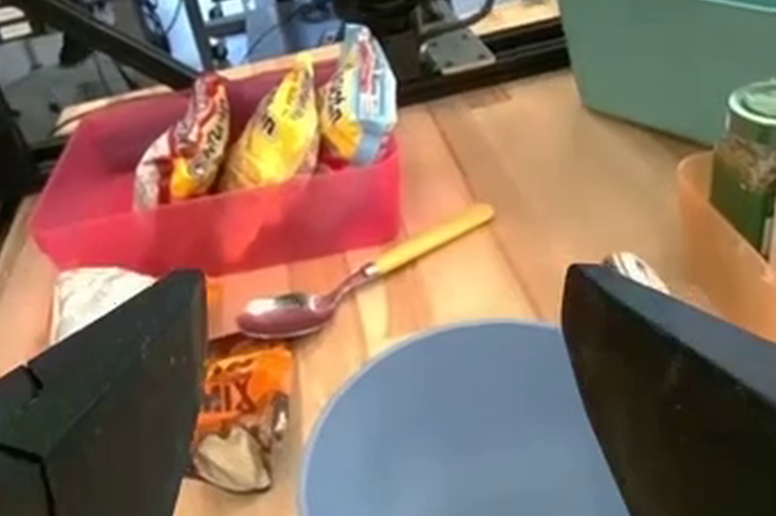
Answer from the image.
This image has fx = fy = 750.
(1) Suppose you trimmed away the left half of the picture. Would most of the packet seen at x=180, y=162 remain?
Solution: no
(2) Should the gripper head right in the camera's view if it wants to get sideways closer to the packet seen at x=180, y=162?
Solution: no
